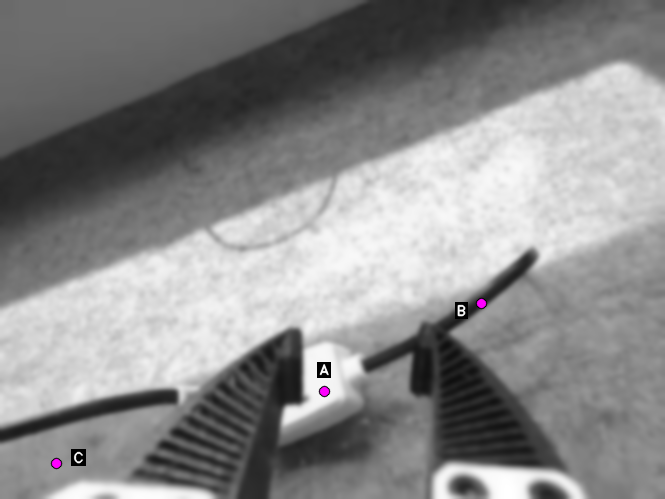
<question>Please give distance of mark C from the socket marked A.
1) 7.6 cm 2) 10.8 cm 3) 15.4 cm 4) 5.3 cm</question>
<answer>3</answer>
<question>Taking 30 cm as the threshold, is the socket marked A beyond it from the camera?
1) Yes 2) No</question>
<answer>2</answer>
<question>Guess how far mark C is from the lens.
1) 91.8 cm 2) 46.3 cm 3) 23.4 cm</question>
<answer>3</answer>
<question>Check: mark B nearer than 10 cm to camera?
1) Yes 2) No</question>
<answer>2</answer>
